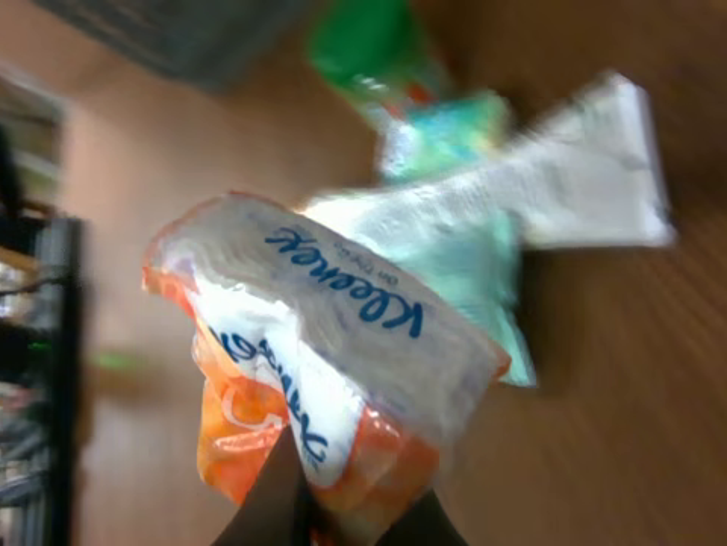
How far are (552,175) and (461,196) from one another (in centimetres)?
4.5

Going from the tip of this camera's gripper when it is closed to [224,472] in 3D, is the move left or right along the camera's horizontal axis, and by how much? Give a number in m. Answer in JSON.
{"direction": "left", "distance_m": 0.025}

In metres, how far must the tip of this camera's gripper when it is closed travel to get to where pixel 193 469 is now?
0.32

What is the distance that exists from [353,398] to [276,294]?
0.02 meters

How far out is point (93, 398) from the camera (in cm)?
47.2

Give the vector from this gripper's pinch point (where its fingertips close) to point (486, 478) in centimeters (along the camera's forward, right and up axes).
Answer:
(15.3, 6.6, -6.8)

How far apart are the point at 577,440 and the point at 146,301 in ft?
1.33

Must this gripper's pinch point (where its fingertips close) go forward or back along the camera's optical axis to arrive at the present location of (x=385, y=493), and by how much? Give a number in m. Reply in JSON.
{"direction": "back", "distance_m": 0.027}

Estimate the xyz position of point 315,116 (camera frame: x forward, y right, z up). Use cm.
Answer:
(42.9, -4.2, 13.7)

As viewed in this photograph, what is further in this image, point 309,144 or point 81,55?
point 81,55

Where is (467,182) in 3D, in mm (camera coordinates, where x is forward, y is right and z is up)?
(254, 53, 46)

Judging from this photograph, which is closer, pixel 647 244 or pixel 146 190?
pixel 647 244

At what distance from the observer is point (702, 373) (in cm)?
21.6

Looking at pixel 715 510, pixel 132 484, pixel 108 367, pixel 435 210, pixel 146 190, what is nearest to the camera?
pixel 715 510

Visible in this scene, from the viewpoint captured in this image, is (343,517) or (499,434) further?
(499,434)

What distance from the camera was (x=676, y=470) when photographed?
209 millimetres

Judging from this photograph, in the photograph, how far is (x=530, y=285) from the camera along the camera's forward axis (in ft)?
0.89

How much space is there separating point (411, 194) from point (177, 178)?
35.0cm

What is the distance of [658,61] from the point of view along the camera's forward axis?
274mm

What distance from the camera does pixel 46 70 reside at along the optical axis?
30.95 inches

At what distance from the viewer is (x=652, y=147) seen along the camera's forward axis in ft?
0.85

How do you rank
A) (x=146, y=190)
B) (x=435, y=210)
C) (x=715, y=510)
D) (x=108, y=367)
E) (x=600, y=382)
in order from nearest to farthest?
(x=715, y=510), (x=600, y=382), (x=435, y=210), (x=108, y=367), (x=146, y=190)

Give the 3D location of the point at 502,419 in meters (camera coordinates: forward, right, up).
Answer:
(0.254, 0.070, -0.074)

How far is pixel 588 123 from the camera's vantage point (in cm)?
23.2

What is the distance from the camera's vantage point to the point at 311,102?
1.441ft

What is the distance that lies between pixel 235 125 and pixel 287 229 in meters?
0.44

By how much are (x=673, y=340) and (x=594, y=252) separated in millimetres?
56
